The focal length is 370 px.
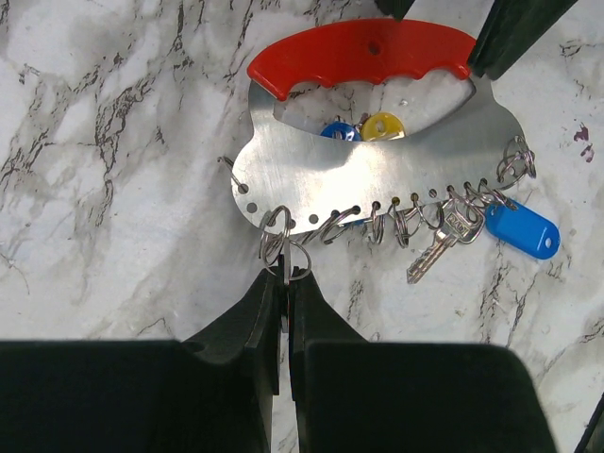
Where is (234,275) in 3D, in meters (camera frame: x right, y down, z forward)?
(-0.033, 0.021, 0.175)

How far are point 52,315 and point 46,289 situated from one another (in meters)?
0.012

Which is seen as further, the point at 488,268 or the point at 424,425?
the point at 488,268

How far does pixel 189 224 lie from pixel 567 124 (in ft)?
0.680

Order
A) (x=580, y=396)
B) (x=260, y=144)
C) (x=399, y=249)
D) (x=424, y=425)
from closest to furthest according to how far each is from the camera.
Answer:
(x=424, y=425) < (x=260, y=144) < (x=399, y=249) < (x=580, y=396)

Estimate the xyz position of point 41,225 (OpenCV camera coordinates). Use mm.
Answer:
(-115, -3, 159)

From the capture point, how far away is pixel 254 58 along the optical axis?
6.64 inches

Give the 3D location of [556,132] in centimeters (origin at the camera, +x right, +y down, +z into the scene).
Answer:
(13.7, -5.4, 20.0)

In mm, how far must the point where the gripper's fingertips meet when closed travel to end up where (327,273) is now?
39

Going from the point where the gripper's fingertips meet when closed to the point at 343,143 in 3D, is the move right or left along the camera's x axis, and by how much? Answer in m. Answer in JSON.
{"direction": "right", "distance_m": 0.023}

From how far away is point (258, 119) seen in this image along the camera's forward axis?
0.511ft

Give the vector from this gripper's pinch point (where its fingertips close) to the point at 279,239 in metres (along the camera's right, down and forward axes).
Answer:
(-0.004, -0.015, 0.011)

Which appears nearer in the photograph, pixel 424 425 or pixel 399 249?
pixel 424 425

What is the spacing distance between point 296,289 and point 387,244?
0.085m

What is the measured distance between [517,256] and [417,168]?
0.271 feet

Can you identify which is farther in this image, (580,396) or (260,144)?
(580,396)

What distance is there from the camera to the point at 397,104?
18.3cm

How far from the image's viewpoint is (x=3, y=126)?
0.153m

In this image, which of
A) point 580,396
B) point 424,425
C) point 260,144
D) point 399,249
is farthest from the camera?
point 580,396

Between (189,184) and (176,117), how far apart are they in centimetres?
3.0

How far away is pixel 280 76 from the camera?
0.157 metres

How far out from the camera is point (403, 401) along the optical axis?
30mm

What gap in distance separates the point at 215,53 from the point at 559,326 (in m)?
0.234

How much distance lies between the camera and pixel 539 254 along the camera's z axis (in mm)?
198

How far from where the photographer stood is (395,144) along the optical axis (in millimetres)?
170

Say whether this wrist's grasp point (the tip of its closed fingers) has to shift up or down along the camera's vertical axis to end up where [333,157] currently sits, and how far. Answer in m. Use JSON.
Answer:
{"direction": "up", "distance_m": 0.051}

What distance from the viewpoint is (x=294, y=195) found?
0.518 feet
